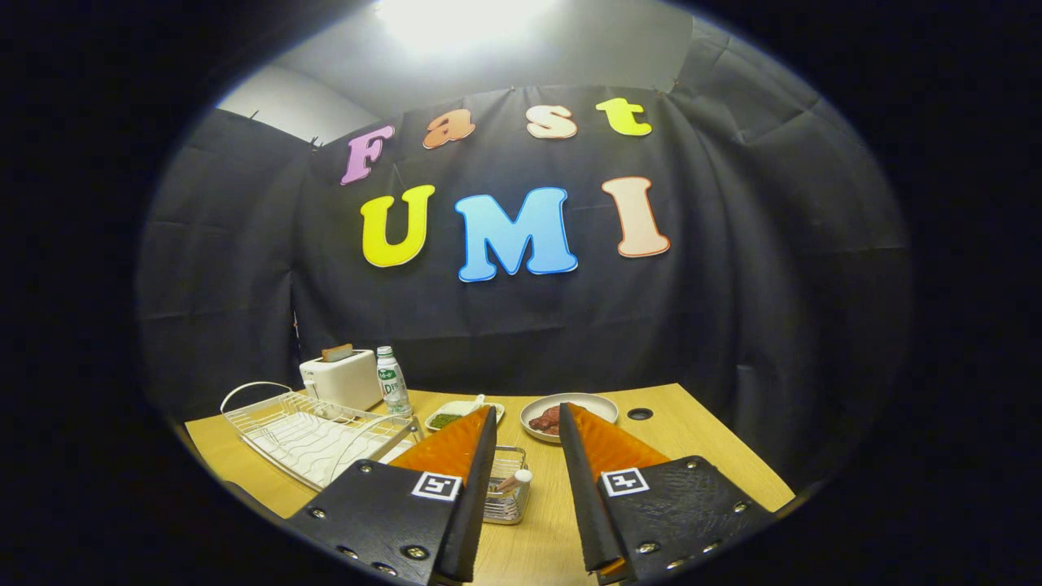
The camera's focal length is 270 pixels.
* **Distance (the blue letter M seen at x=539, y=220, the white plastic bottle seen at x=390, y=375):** 619mm
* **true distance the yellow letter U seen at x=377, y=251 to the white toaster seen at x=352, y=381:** 511mm
